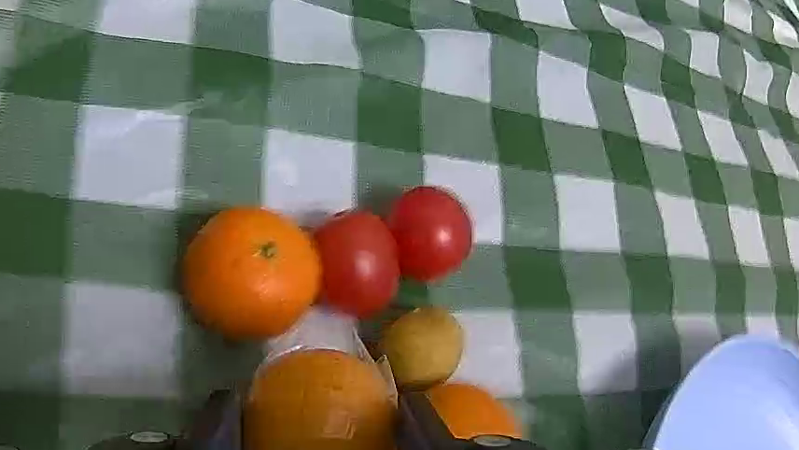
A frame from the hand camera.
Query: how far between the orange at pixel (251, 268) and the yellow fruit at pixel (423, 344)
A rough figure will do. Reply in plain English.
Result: About 62 mm.
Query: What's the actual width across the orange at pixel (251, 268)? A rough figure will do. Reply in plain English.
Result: Roughly 38 mm.
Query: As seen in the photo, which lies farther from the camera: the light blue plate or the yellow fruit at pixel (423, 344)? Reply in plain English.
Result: The light blue plate is further away.
